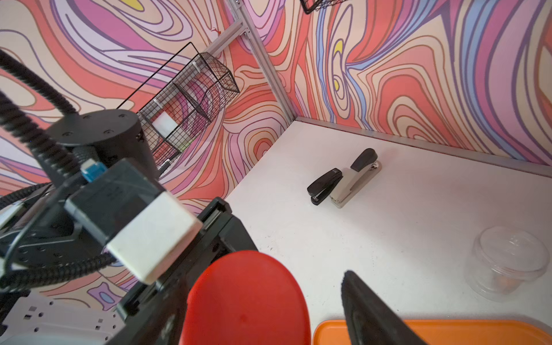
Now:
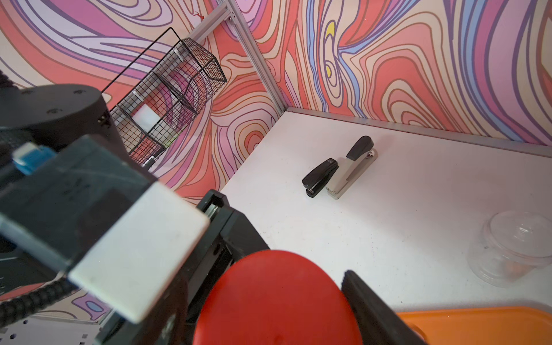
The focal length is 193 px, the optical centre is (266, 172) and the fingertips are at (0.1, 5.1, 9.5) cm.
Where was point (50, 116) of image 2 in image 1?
[105, 135]
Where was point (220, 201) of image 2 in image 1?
[223, 208]
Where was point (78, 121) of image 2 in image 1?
[123, 138]
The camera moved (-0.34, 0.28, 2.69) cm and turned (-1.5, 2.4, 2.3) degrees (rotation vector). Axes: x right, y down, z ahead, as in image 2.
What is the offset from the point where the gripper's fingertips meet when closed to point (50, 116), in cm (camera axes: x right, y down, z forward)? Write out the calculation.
Same point in image 1: (105, 135)
Lens distortion: small
Corrected for the turn = (105, 135) rotated by (1.5, -2.4, -2.3) degrees = (88, 135)
Parallax in x = 88 - 50 = 38 px
Pixels from centre = 88 - 266 = -178 px
Depth = (focal length × move right - pixels from centre × move ahead) / parallax = (193 × (-0.34) - (-178) × 2.69) / 38 = (-65.62 - (-478.82)) / 38 = 413.2 / 38 = 10.9 cm
Right of the camera ≈ -12.2 cm
Down from the camera ≈ -2.9 cm
From the fingertips = (right, down, depth) - fingertips = (-12.2, -2.9, 10.9) - (0.1, 5.1, 9.5) = (-12.3, -8.0, 1.4) cm
Between the fingers? no
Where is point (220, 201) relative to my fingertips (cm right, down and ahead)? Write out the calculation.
Same point in image 1: (223, 208)
Lens distortion: small
Corrected for the turn = (223, 208) rotated by (1.5, -2.4, -2.3) degrees = (216, 205)
Parallax in x = 216 - 220 = -4 px, too small to triangulate
Depth ≈ 14.9 cm
Right of the camera = (x - centre x) × depth / focal length = (220 - 266) × 14.9 / 193 = -3.6 cm
Down from the camera = (y - centre y) × depth / focal length = (201 - 172) × 14.9 / 193 = 2.2 cm
From the fingertips = (right, down, depth) - fingertips = (-3.6, 2.2, 14.9) - (0.1, 5.1, 9.5) = (-3.7, -2.9, 5.4) cm
Between the fingers? no
